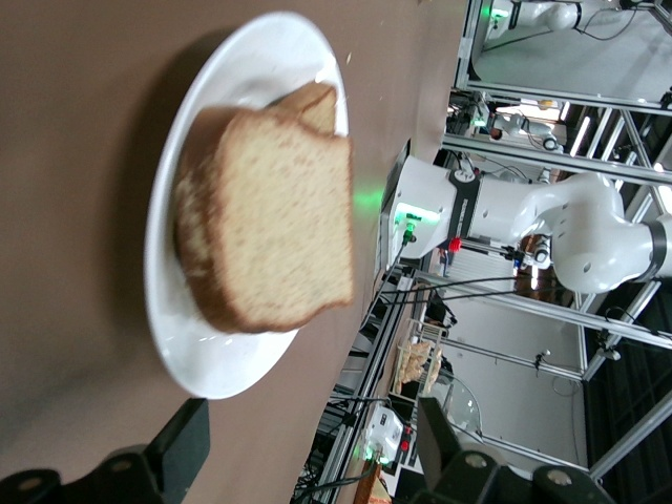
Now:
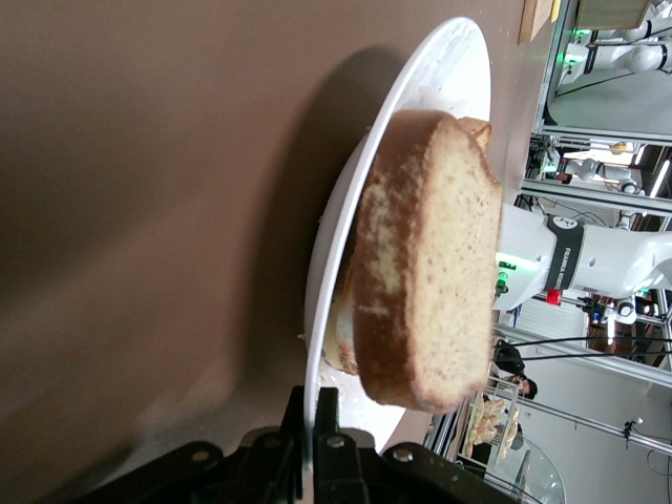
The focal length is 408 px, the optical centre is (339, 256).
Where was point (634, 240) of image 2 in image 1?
[521, 192]
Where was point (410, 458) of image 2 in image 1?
on the gripper
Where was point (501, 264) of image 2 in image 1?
[408, 215]
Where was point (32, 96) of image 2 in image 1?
out of view
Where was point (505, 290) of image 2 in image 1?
[413, 239]
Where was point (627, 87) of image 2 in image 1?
[546, 45]
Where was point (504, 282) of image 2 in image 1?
[411, 232]
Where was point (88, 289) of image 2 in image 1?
out of view
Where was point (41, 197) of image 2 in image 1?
out of view
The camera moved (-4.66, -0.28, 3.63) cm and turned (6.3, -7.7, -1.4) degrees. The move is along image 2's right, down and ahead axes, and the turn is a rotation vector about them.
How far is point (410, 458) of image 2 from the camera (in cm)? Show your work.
Same point in image 1: it moves with the camera, so can't triangulate
Depth by eye ≈ 10.7 cm
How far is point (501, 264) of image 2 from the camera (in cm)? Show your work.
Same point in image 1: (408, 215)
Lens distortion: small
With the camera's turn undone = (408, 215) rotated by (-6.3, 7.7, 1.4) degrees = (466, 262)
Shift in x = 466 - 501 = -35 px
Pixels from centre = 466 - 339 = 127 px
Depth = (focal length * move right - pixels from centre * move ahead) / shift = (408 * (-4.66) - 127 * 3.63) / (-35) = (-1901.28 - 461.01) / (-35) = -2362.29 / (-35) = 67.5 cm
